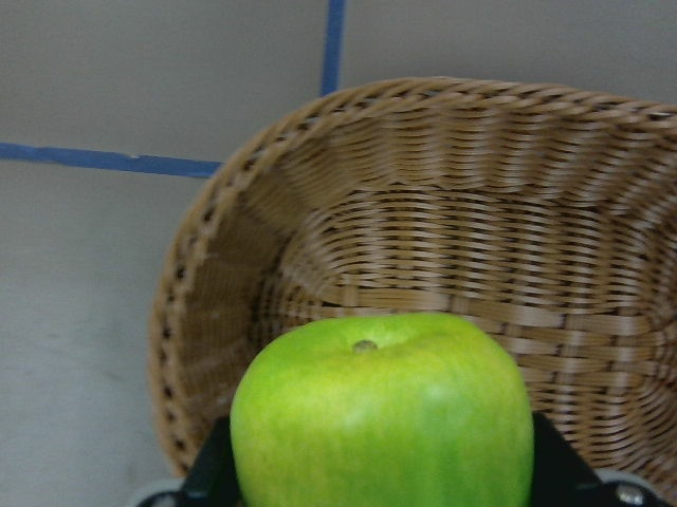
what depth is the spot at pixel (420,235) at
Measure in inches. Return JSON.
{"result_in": 10.6}
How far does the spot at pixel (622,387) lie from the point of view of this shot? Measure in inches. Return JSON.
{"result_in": 10.8}
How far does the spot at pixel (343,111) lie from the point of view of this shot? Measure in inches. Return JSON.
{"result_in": 8.8}
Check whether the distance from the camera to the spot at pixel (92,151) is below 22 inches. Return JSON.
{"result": true}
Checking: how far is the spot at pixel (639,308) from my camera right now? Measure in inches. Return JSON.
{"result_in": 10.8}
